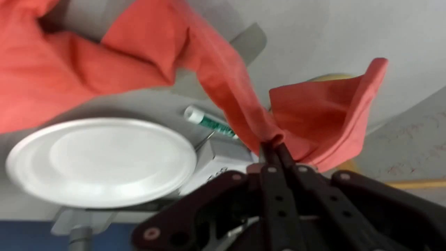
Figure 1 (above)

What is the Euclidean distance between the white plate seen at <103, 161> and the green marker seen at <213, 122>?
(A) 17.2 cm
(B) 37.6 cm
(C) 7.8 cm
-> A
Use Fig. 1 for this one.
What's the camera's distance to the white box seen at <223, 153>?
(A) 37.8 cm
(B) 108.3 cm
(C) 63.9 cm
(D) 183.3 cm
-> A
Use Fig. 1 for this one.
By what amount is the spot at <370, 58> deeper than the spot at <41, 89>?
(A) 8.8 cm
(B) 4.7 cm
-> A
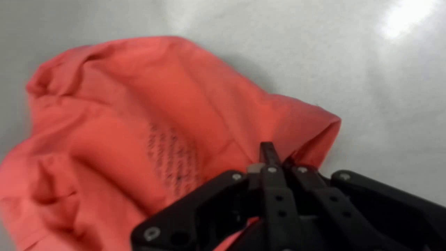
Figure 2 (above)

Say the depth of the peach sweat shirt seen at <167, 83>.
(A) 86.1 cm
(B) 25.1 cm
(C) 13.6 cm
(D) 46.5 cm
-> B
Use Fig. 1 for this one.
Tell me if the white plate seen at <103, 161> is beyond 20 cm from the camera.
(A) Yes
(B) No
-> A
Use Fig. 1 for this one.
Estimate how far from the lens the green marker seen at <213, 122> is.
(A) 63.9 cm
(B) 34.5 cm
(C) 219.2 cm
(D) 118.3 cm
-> B
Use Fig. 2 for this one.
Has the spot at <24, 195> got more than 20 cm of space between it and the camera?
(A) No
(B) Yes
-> B
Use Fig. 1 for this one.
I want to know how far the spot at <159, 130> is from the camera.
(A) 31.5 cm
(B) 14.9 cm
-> A
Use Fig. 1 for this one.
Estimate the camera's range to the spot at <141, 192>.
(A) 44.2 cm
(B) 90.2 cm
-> A
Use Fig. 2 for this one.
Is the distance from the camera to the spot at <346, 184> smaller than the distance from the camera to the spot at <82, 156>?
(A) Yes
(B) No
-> A
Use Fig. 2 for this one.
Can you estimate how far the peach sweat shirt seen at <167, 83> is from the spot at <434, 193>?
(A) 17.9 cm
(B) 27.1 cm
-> B
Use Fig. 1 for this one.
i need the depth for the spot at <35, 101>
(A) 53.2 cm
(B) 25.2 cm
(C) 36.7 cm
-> B
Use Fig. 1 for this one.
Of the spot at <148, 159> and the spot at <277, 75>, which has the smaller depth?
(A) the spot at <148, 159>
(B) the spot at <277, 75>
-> B
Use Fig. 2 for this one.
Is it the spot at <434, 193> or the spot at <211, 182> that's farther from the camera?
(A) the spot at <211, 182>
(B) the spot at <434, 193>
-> B
